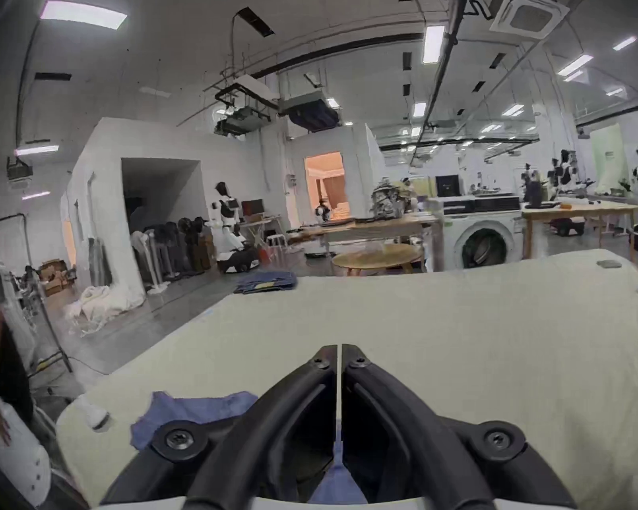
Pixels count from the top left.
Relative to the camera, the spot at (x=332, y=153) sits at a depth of 607.0 cm.
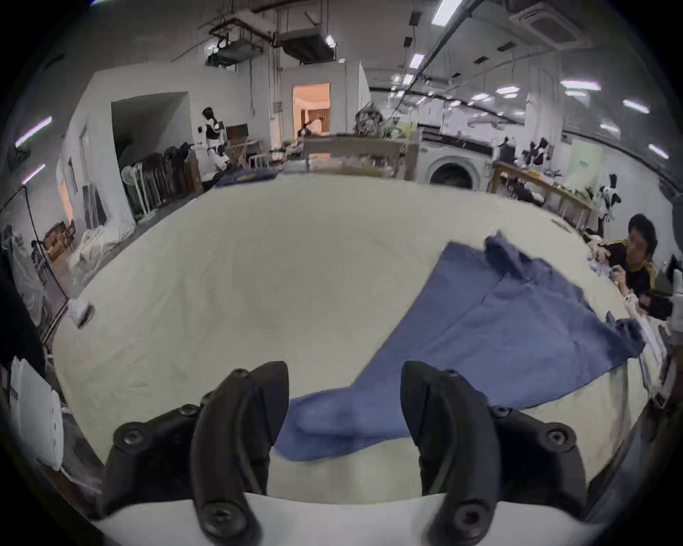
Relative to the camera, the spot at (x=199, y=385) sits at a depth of 16.6 cm.
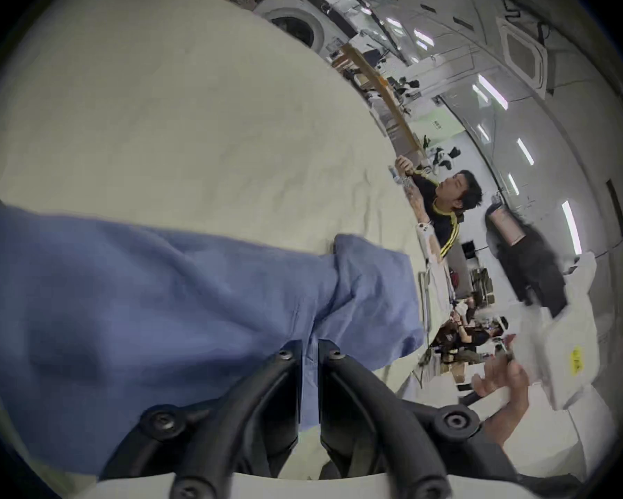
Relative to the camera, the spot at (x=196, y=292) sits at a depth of 10.2 cm.
